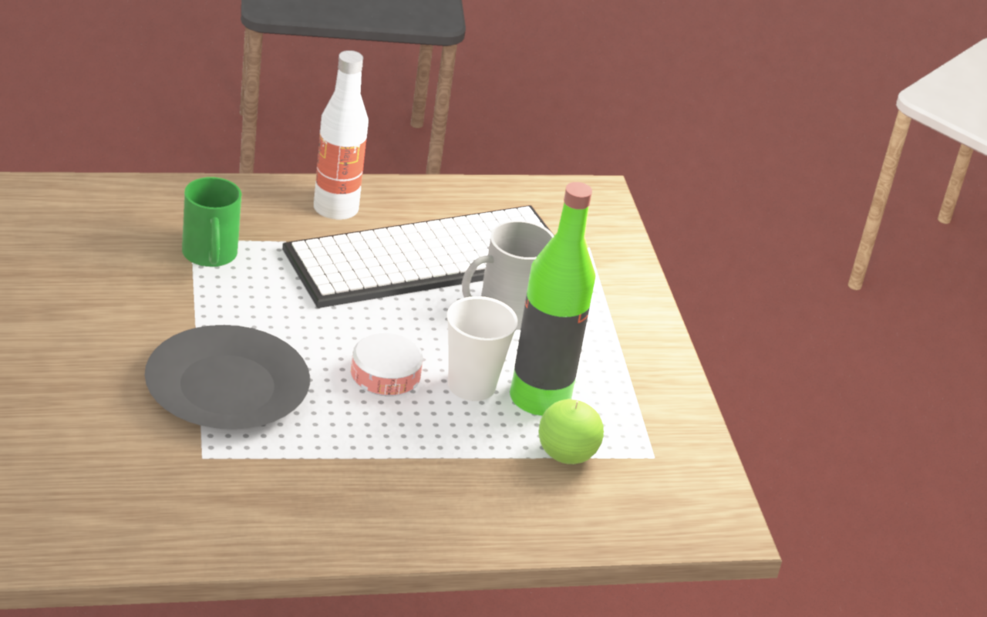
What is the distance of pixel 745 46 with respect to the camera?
5030 mm

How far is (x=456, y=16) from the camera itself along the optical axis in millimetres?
4013

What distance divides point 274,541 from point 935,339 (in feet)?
7.442

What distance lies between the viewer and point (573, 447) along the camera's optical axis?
2312mm

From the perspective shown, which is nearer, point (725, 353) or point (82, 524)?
point (82, 524)

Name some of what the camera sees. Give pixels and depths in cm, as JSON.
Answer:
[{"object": "cup", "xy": [478, 345], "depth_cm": 235.9}, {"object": "can", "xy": [386, 364], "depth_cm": 240.2}]

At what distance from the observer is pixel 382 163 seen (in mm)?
4397

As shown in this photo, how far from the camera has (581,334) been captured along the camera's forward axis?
2.363 m

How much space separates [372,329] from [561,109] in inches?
88.19

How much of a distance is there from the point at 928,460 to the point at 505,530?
177.1cm

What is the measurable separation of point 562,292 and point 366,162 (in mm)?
2136

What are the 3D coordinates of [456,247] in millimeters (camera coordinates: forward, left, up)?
(2642, 49, 79)

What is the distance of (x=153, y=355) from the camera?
238.6cm

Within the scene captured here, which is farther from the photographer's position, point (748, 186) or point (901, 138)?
point (748, 186)

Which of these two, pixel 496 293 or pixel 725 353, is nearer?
pixel 496 293

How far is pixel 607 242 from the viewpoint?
107.36 inches

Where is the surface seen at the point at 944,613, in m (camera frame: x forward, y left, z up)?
(3.500, -0.778, -0.527)

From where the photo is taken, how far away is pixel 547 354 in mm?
2362
